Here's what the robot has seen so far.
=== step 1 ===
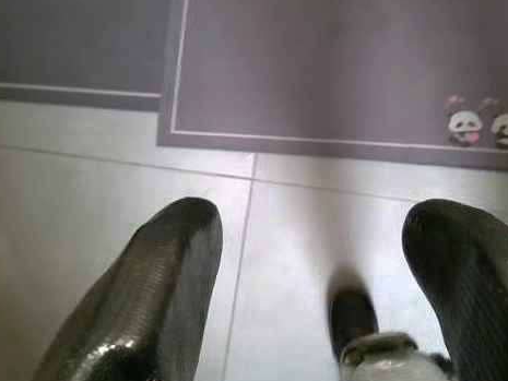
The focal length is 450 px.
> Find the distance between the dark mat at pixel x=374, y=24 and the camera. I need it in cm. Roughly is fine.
66 centimetres
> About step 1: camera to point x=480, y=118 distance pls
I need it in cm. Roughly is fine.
62 centimetres
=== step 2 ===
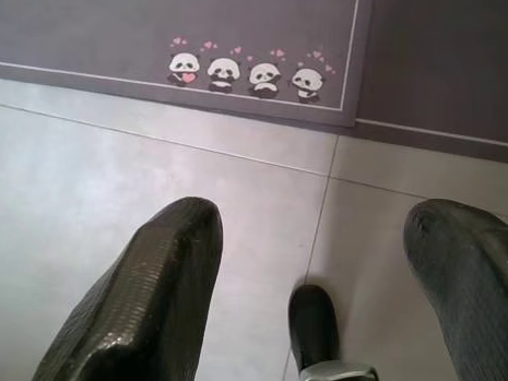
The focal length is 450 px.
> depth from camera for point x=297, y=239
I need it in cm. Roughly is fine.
67 centimetres
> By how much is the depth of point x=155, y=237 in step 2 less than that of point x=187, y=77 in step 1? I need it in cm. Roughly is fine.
63 centimetres
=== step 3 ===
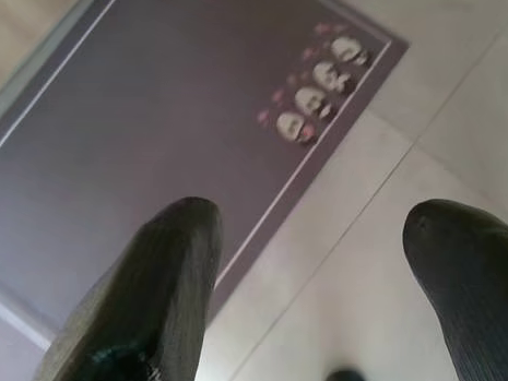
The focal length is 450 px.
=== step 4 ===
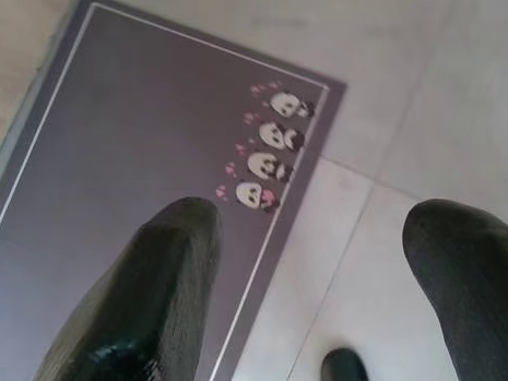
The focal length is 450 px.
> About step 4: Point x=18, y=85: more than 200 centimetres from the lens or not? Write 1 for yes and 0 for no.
0
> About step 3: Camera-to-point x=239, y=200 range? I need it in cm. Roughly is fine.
69 centimetres
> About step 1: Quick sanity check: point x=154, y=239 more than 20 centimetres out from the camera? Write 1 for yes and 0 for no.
0
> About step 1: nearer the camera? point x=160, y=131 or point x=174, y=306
point x=174, y=306
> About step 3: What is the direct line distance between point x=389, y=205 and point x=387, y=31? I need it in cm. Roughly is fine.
29 centimetres
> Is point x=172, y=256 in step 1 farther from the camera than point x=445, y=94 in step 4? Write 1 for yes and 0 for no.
0
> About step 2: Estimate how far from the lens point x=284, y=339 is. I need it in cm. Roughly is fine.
66 centimetres
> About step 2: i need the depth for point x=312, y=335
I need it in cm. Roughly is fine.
61 centimetres
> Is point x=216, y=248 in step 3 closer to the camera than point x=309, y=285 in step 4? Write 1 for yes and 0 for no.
1
